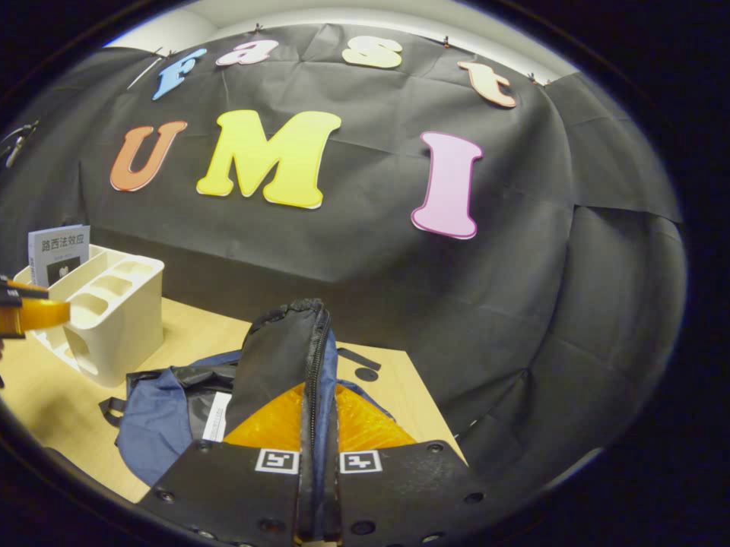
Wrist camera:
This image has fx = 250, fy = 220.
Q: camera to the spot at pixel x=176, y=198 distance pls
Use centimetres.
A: 51.5 centimetres
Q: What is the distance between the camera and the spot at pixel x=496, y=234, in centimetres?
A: 57.3 centimetres
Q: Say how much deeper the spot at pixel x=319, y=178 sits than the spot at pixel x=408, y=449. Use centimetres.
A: 47.9 centimetres
